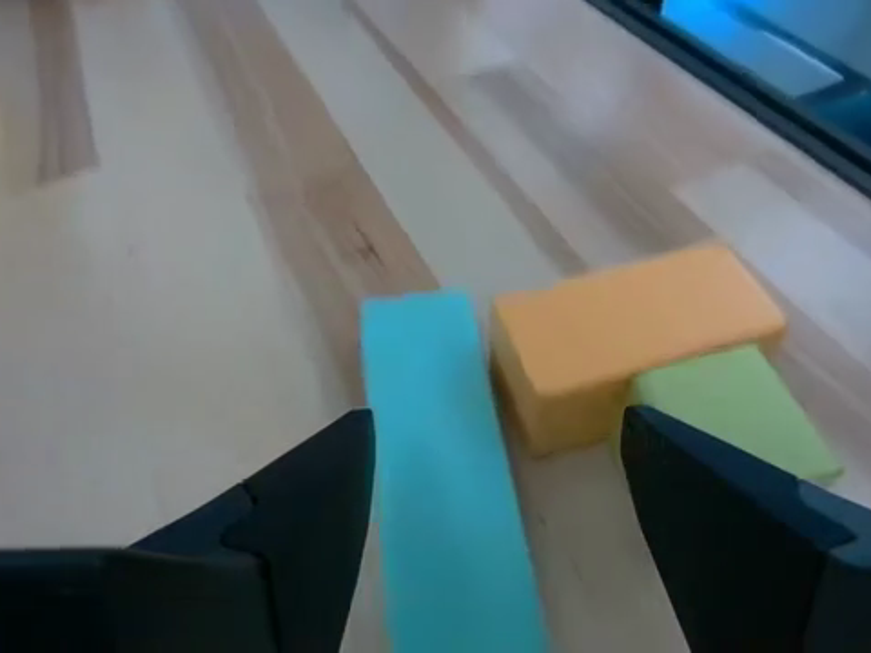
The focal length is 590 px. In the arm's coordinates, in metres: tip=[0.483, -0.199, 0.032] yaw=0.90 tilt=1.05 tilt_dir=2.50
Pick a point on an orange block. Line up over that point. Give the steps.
Orange block: pixel (628, 340)
Going straight down, the gripper lands at: (496, 481)
Error right in the picture ≈ 0.029 m
Error up in the picture ≈ 0.024 m
Picture right, in the arm's axes = (cos(yaw), sin(yaw)) = (cos(0.90), sin(0.90)) = (0.622, 0.783)
Picture up, in the arm's axes = (-sin(yaw), cos(yaw)) = (-0.783, 0.622)
Move = error right · picture right + error up · picture up = 0.029 · (0.622, 0.783) + 0.024 · (-0.783, 0.622) = (-0.001, 0.038) m
Goal = tip + move = (0.483, -0.199) + (-0.001, 0.038) = (0.482, -0.161) m
Length of the move = √((-0.001)² + 0.038²) = 0.038 m
Lined up before the move (within 0.02 m)? 0.038 ≥ 0.02, so no
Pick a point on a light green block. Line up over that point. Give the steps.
Light green block: pixel (739, 409)
Going straight down, the gripper lands at: (496, 481)
Error right in the picture ≈ 0.048 m
Error up in the picture ≈ 0.007 m
Picture right, in the arm's axes = (cos(yaw), sin(yaw)) = (cos(0.90), sin(0.90)) = (0.622, 0.783)
Picture up, in the arm's axes = (-sin(yaw), cos(yaw)) = (-0.783, 0.622)
Move = error right · picture right + error up · picture up = 0.048 · (0.622, 0.783) + 0.007 · (-0.783, 0.622) = (0.024, 0.042) m
Goal = tip + move = (0.483, -0.199) + (0.024, 0.042) = (0.507, -0.157) m
Length of the move = √(0.024² + 0.042²) = 0.048 m
Lined up before the move (within 0.02 m)? 0.048 ≥ 0.02, so no
